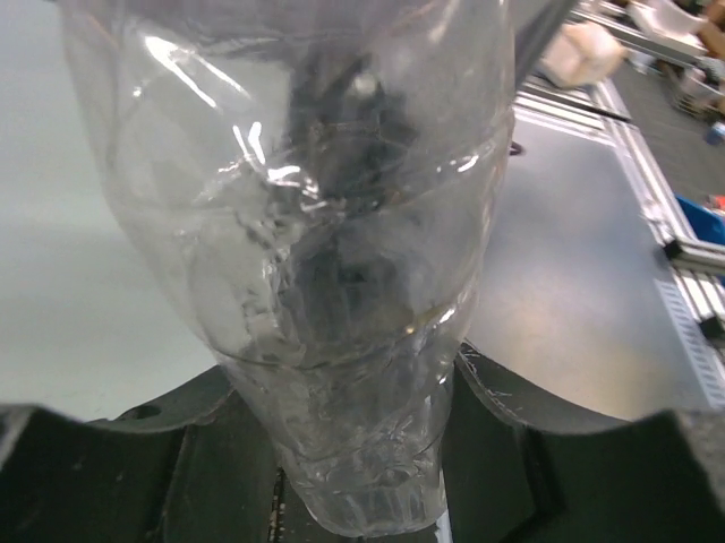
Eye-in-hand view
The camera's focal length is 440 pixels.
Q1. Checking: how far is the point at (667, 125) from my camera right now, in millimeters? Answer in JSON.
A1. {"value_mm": 2728}

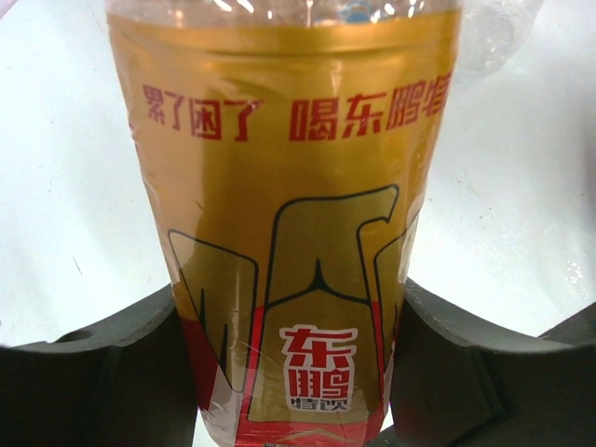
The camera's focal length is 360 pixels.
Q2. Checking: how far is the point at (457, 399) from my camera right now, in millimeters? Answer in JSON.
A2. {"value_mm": 68}

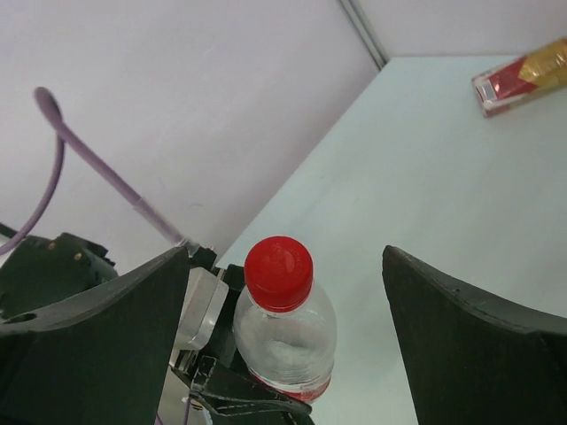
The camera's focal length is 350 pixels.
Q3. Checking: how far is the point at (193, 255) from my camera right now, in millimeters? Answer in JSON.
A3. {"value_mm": 211}

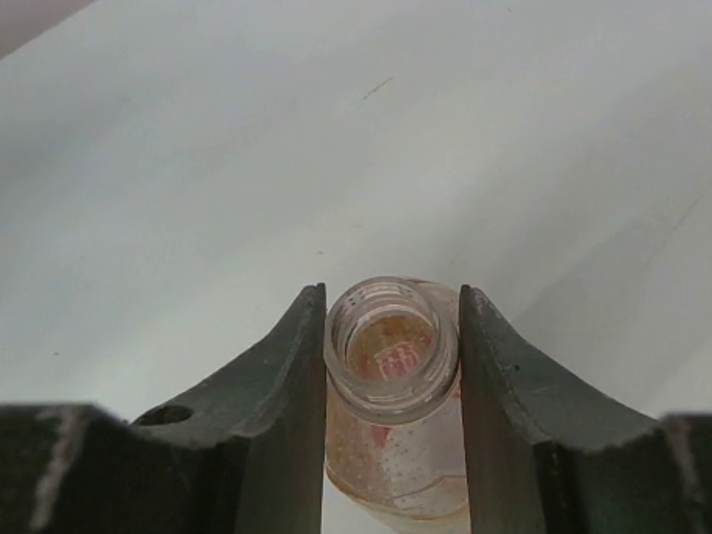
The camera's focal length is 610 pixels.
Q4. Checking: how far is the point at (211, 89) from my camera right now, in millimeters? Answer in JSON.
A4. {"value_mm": 443}

